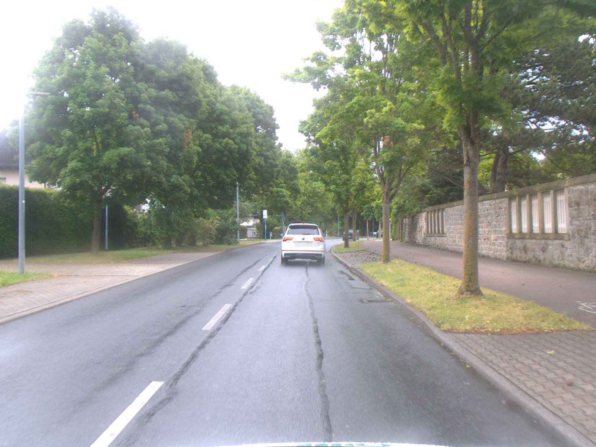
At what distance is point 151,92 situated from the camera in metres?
24.7

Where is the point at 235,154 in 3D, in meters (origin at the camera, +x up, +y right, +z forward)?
(3.88, -3.64, 35.43)

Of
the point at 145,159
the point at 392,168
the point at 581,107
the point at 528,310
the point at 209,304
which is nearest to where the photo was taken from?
the point at 528,310

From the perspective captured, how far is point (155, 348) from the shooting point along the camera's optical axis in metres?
7.61

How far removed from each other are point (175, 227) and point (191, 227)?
1.41 m

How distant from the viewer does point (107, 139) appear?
23330mm

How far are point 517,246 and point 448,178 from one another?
39.3ft

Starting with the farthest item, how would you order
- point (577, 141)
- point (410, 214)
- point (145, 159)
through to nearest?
point (410, 214), point (577, 141), point (145, 159)

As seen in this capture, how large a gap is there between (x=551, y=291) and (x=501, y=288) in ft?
4.14

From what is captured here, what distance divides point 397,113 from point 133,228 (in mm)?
26213

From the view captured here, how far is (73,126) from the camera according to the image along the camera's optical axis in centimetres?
2443

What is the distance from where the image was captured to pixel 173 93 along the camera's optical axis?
2677cm

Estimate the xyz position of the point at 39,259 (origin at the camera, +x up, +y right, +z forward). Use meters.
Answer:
(-1.43, -10.72, 25.22)

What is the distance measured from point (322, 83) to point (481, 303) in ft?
39.1

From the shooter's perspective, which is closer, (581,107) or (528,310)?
(528,310)

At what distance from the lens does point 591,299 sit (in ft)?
34.2

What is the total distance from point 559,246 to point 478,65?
8981 mm

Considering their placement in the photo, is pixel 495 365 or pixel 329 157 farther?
pixel 329 157

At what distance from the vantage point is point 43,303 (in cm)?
1170

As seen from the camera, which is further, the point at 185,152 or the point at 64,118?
the point at 185,152

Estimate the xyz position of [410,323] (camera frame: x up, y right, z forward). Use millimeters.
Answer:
(-1558, 1838, 9793)

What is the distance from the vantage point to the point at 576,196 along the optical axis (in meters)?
16.1

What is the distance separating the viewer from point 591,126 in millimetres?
29094
